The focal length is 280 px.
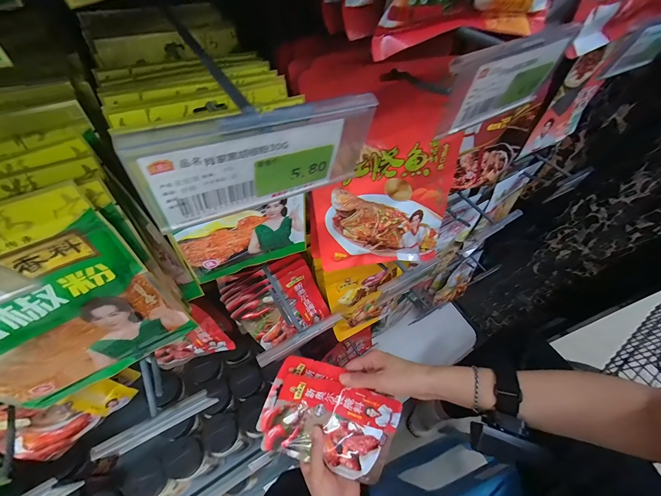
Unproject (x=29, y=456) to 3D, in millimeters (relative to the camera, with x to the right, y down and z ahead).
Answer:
(-380, 263, 359)

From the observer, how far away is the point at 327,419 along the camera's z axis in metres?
0.41

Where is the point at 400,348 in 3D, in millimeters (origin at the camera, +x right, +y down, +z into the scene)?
(275, 397, 1119)

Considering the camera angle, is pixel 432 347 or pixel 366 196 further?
pixel 432 347

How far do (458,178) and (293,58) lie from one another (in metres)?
0.29

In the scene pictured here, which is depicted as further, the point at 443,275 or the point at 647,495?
the point at 443,275

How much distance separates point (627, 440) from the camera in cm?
28.4

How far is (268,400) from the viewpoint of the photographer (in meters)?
0.40

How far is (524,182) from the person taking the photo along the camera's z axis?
0.61 m

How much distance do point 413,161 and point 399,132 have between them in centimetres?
3.9

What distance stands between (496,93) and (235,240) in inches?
9.24

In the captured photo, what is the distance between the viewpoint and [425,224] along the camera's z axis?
353 mm

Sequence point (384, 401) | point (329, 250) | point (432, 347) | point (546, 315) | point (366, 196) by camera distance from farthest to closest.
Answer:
point (432, 347) > point (546, 315) > point (384, 401) > point (329, 250) > point (366, 196)

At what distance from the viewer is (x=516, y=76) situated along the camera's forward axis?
0.566 feet

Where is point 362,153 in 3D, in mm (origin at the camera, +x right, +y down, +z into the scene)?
(33, -96, 287)

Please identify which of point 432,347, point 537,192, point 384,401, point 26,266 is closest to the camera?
point 26,266

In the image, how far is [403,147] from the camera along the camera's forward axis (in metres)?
0.29

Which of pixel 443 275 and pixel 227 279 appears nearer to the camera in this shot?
pixel 227 279

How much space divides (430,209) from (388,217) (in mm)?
51

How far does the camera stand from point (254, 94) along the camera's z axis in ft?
0.70

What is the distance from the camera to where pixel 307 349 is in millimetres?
715

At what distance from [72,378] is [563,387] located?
48.9 centimetres

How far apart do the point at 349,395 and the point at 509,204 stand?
543 millimetres
